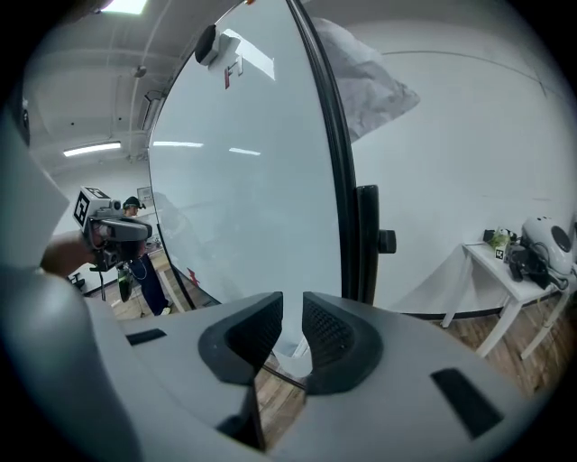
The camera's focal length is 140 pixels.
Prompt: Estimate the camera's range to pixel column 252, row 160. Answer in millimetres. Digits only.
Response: 183

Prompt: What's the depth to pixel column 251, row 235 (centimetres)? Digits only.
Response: 22.9

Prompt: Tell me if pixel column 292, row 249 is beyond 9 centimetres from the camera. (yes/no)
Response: yes

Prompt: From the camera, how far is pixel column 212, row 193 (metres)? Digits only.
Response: 0.261

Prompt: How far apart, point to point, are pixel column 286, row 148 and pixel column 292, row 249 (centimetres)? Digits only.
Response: 13.4

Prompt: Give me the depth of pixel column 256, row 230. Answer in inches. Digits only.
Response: 8.6

